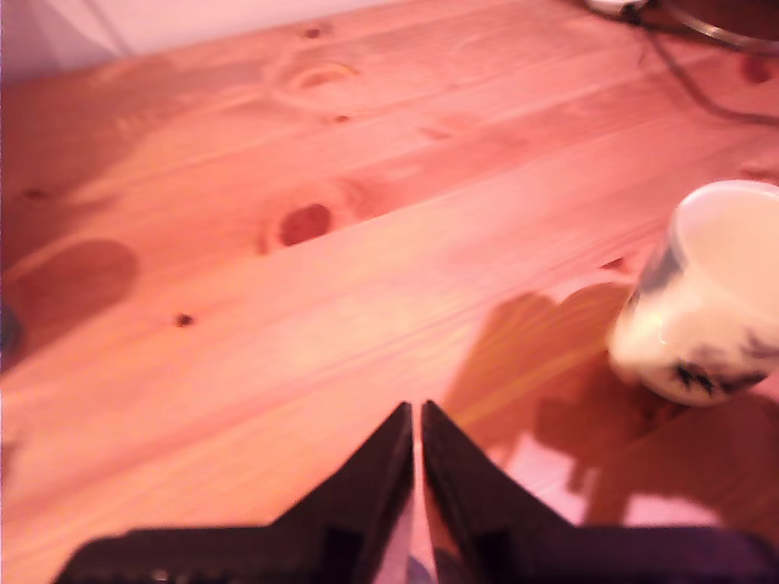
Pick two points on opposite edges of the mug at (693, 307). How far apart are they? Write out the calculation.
True size ≈ 10.6 cm
Opposite edges: (693, 192), (693, 405)
Size in the image = 405 − 192 = 213 px
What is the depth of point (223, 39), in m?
0.446
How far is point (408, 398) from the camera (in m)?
0.276
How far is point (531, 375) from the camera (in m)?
0.289
